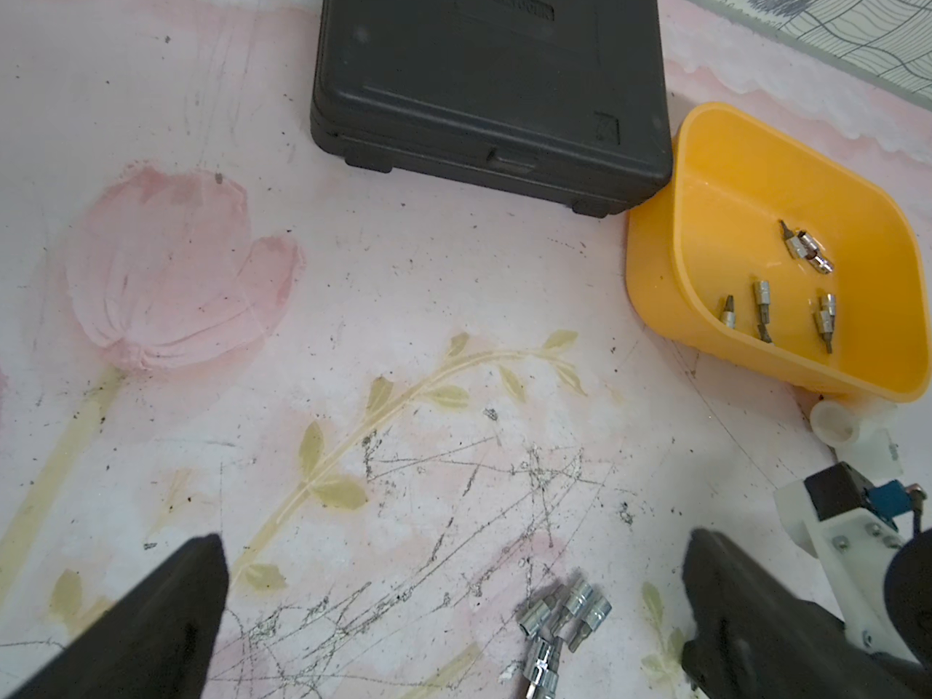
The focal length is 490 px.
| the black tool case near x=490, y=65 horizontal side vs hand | right |
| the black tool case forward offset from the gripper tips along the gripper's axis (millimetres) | 246 |
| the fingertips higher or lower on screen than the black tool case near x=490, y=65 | lower |
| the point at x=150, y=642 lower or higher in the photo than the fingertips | lower |
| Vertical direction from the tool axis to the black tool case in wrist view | up |
